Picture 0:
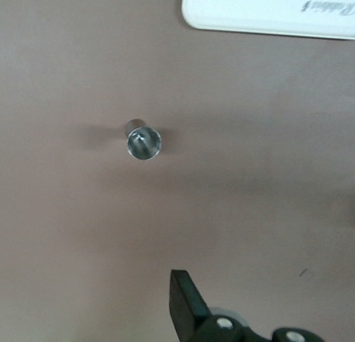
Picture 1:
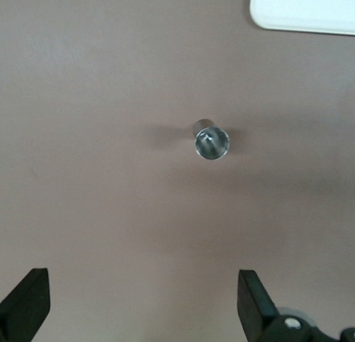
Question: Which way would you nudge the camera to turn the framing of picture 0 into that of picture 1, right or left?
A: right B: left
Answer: B

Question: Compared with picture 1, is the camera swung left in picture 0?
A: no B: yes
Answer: A

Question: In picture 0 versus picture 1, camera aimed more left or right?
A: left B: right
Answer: B

